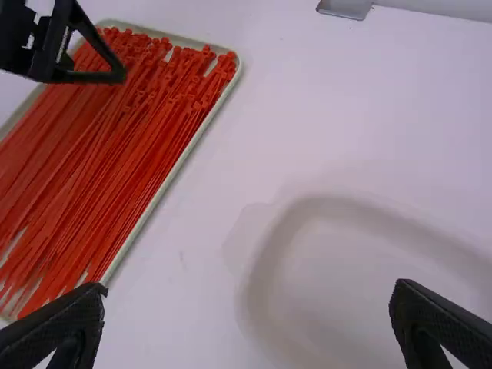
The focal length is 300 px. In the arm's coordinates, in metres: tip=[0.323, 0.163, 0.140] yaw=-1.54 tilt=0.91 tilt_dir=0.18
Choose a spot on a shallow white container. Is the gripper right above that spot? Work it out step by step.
Shallow white container: pixel (362, 285)
Spot straight below the gripper: (288, 317)
Error right in the image ≈ 0.062 m
Error up in the image ≈ 0.024 m
Image right, in the arm's axes = (cos(yaw), sin(yaw)) = (cos(-1.54), sin(-1.54)) = (0.031, -1.000)
Image up, in the arm's axes = (-sin(yaw), cos(yaw)) = (1.000, 0.031)
Move = error right × image right + error up × image up = 0.062 × (0.031, -1.000) + 0.024 × (1.000, 0.031) = (0.026, -0.061) m
Target = tip + move = (0.323, 0.163) + (0.026, -0.061) = (0.349, 0.102) m
Distance to move = √(0.026² + (-0.061)²) = 0.066 m
Lined up (within 0.02 m)? 0.066 ≥ 0.02, so no
